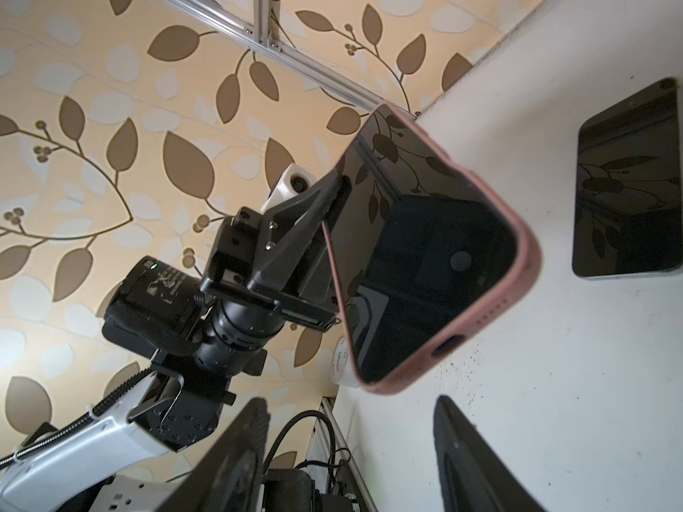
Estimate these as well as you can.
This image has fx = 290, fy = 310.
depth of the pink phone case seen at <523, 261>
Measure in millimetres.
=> About 71 millimetres from the camera.
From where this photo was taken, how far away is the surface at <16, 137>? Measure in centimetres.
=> Estimated at 58.5 centimetres.
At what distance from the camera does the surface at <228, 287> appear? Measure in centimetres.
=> That's 19.5 centimetres.
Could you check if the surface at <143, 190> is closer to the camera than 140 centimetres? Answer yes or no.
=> Yes.
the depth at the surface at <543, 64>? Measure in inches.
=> 14.1 inches.
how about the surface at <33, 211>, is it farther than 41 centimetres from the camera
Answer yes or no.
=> Yes.
